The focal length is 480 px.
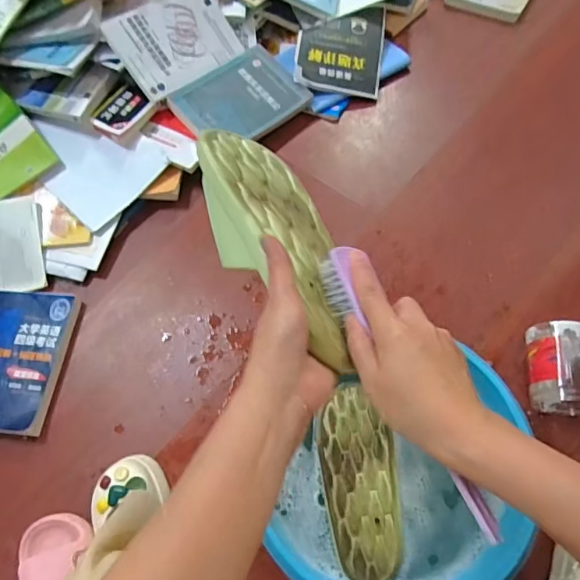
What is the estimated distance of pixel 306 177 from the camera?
99.0 centimetres

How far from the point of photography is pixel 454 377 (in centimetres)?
32.7

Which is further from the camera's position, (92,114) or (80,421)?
(92,114)

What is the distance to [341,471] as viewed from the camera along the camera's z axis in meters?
0.65

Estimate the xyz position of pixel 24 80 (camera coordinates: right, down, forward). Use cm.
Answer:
(-55.8, -44.0, 101.5)

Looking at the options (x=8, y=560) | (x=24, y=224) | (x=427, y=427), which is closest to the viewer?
(x=427, y=427)

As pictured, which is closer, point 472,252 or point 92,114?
point 472,252

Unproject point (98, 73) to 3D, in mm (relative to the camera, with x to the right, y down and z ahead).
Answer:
(-398, -450, 1004)

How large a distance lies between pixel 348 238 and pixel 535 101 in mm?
559

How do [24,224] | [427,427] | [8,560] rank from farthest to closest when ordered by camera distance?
[24,224] → [8,560] → [427,427]

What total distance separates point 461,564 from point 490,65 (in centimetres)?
104.6

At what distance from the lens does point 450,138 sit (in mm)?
1022

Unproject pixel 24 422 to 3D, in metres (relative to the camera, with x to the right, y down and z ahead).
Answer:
(-0.442, 0.221, 0.803)

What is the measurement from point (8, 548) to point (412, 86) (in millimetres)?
1194

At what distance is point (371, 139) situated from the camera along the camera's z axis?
1.04m

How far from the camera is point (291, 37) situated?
1.21 m

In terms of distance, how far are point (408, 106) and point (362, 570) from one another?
3.015ft

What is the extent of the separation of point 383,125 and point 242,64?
0.34 m

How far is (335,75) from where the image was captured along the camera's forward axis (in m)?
1.07

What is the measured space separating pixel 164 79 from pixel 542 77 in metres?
0.84

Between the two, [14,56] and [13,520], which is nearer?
[13,520]

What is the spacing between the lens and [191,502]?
0.28 m

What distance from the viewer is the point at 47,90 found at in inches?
40.59
